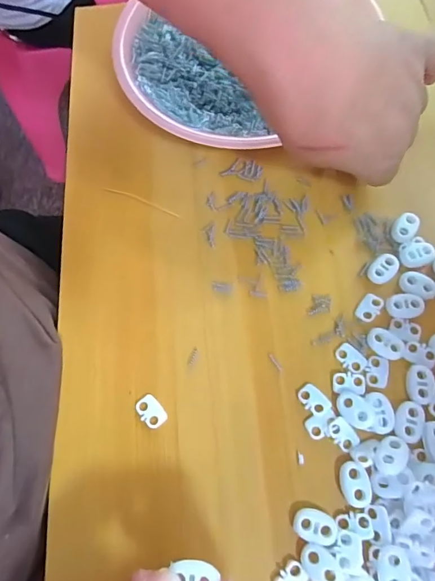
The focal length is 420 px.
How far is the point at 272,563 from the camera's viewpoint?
8.40 inches

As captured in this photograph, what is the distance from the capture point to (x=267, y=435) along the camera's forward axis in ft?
0.772

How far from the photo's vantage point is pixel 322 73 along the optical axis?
7.05 inches

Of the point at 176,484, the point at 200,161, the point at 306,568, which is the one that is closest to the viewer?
the point at 306,568

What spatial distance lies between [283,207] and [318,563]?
0.209 m

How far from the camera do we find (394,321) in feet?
0.839

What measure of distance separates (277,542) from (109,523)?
0.293 ft

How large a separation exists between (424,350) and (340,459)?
81 millimetres

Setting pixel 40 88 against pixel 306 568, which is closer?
pixel 306 568

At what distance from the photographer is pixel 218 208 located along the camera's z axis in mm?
290

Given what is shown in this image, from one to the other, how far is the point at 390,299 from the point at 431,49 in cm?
13.8

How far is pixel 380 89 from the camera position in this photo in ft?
0.647

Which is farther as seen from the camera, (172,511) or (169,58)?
(169,58)

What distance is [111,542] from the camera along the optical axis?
0.219 m

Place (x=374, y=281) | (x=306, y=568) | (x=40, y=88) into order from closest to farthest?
1. (x=306, y=568)
2. (x=374, y=281)
3. (x=40, y=88)

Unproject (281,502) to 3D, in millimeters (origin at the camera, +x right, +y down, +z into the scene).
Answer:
(34, 114, 224)

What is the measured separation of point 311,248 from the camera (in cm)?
27.6

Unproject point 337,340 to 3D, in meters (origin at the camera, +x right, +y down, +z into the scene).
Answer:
(0.073, 0.031, 0.253)

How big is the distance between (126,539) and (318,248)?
0.204 metres

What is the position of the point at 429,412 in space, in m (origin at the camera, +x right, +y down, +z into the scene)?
(0.119, 0.068, 0.234)

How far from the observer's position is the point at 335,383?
243 millimetres

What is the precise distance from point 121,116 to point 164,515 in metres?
0.278

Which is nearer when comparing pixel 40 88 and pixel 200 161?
pixel 200 161
